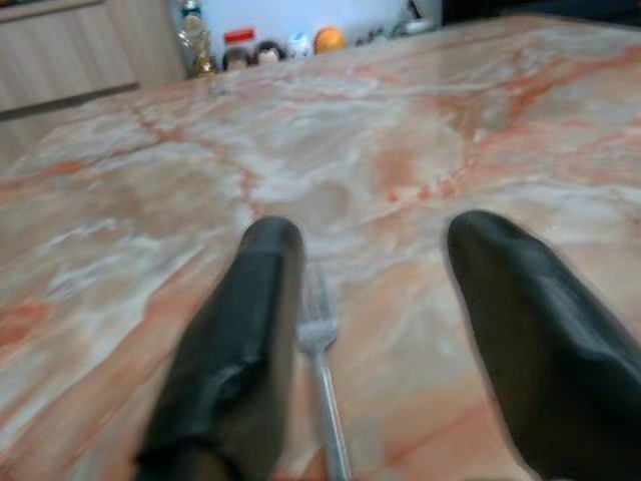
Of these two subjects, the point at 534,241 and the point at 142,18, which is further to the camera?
the point at 142,18

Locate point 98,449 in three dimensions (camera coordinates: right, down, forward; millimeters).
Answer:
(-89, 87, 161)

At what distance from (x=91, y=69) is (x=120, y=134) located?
1.351 ft

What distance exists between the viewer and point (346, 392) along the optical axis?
16.1cm

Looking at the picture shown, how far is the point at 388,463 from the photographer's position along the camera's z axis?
0.14 metres

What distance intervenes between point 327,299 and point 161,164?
0.29 meters

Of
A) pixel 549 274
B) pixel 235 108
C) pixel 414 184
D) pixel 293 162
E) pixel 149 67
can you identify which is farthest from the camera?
pixel 149 67

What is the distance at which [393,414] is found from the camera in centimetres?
15.0

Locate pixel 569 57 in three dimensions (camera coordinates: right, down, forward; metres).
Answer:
(0.297, -0.209, 0.479)

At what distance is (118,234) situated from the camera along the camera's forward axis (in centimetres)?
30.7

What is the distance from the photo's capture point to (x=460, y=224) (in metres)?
0.10

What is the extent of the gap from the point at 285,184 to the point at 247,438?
0.27 m

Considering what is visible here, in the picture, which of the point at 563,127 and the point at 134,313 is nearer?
the point at 134,313

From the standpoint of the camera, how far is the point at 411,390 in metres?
0.16

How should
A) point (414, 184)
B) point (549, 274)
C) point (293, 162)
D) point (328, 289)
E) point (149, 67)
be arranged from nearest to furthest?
point (549, 274) → point (328, 289) → point (414, 184) → point (293, 162) → point (149, 67)

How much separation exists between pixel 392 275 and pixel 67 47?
2.943ft

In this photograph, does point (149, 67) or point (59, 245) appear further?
point (149, 67)

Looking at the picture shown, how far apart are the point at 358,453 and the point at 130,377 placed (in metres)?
0.12

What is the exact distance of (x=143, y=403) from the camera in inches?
6.96

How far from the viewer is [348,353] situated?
0.580ft

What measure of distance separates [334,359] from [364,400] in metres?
0.02

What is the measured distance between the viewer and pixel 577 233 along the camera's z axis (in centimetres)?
22.1

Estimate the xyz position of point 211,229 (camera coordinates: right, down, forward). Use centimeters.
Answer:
(-7.7, -0.2, 28.8)
